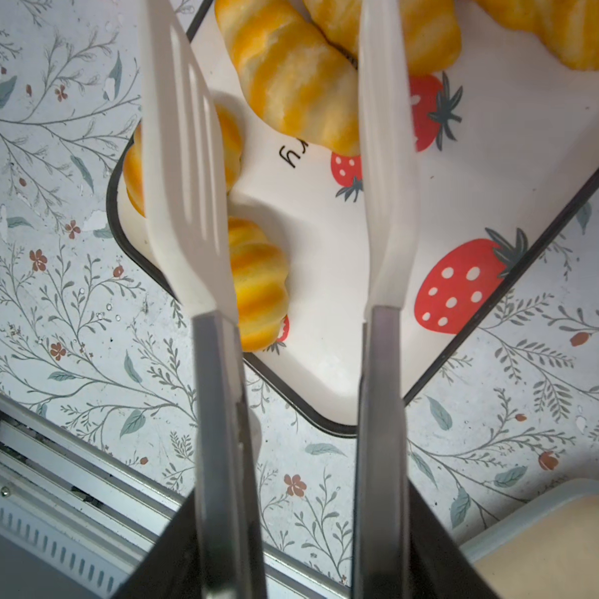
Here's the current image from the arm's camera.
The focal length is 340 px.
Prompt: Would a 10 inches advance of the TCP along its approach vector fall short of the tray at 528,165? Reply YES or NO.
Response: NO

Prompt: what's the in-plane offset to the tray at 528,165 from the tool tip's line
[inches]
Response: 5.4 inches right, 2.4 inches up

